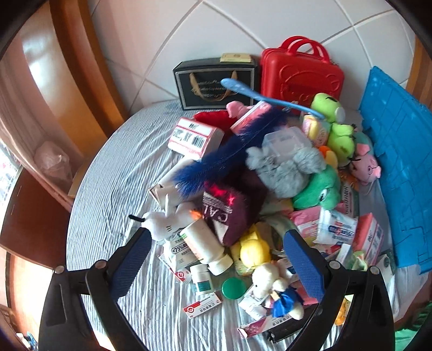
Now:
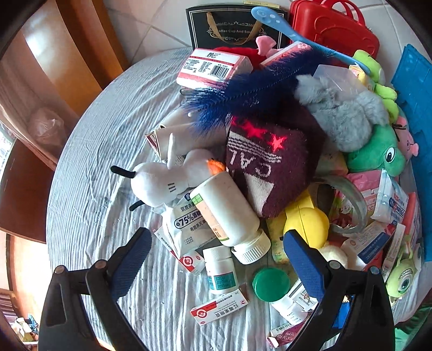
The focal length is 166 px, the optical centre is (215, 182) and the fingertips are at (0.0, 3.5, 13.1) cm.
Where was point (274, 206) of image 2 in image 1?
[229, 239]
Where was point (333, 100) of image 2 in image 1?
[271, 164]
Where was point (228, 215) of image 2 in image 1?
[202, 245]
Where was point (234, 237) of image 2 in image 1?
[207, 258]
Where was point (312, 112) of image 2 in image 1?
[258, 174]
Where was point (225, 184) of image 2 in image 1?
[200, 226]
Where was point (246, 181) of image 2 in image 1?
[213, 224]
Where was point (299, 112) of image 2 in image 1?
[250, 175]
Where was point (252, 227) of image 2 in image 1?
[217, 252]
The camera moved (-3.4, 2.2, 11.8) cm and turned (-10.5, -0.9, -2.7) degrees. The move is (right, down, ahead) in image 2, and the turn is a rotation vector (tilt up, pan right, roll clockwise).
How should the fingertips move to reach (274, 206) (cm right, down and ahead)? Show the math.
In image 1: (229, 239)
Lens distortion: small
With the camera's turn undone = (229, 239) rotated by (10.5, 0.9, 2.7) degrees = (229, 207)
Shift in x = 229 - 274 = -45 px
Pixels from centre = 229 - 215 = 14 px
Depth = (focal length * move right - pixels from centre * move ahead) / shift = (166 * (-3.4) - 14 * 11.8) / (-45) = (-564.4 - 165.2) / (-45) = -729.6 / (-45) = 16.2 cm
Right of the camera ≈ 6.0 cm
Down from the camera ≈ 2.4 cm
Offset = (right, down, depth) - fingertips = (6.0, 2.4, 16.2) - (0.0, 3.5, 13.1) = (6.0, -1.1, 3.1) cm
Would closing now pinch that exact spot? no
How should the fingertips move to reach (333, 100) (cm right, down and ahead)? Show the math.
In image 1: (271, 164)
Lens distortion: too large to triangulate
Estimated depth ≈ 13.8 cm
Right of the camera ≈ 13.6 cm
Down from the camera ≈ -9.5 cm
Offset = (right, down, depth) - fingertips = (13.6, -9.5, 13.8) - (0.0, 3.5, 13.1) = (13.6, -13.0, 0.7) cm
Would closing now pinch that exact spot? no
